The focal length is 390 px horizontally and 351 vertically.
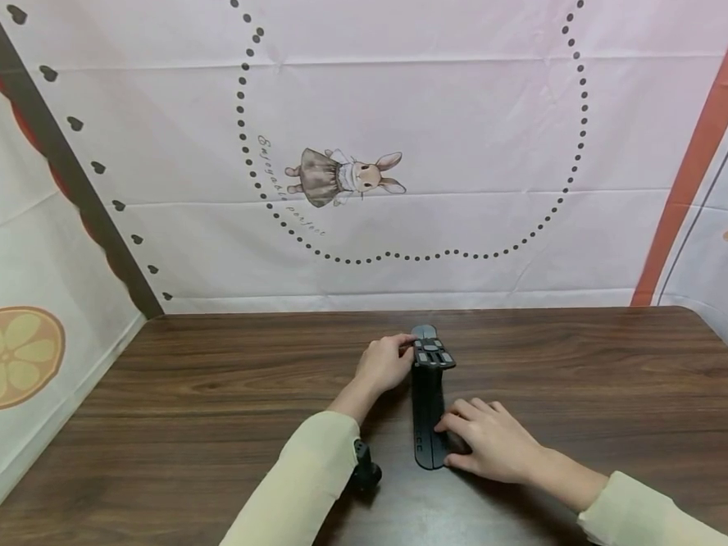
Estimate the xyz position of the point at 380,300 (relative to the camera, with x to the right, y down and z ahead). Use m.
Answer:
(0.032, 0.054, 0.705)

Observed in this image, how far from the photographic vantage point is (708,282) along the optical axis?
0.584 m

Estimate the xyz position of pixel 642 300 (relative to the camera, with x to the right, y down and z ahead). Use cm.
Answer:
(51.1, 5.8, 64.8)

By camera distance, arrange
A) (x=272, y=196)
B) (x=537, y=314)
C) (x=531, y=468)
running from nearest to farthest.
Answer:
(x=531, y=468) → (x=272, y=196) → (x=537, y=314)

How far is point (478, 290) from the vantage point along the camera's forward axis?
67.0 centimetres

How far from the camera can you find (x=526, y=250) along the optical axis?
0.626m

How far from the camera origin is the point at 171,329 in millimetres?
728

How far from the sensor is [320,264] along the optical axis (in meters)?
0.676

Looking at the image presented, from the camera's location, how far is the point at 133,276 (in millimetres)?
711

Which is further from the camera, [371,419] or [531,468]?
[371,419]

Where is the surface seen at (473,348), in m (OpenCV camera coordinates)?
(0.179, 0.137, 0.616)

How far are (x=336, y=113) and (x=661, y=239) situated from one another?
56.4 cm

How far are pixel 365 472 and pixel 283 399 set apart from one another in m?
0.194

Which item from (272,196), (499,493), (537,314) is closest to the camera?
(499,493)

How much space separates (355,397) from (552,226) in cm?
42.5

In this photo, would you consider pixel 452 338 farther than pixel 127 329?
No

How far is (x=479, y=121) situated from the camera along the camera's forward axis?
52.5cm

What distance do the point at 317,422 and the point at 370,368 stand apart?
99mm

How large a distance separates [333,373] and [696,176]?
2.112 feet

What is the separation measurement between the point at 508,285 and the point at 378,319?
0.790 feet

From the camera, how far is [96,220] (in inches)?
25.12

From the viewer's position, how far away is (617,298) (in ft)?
2.137

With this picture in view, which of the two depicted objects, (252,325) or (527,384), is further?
(252,325)
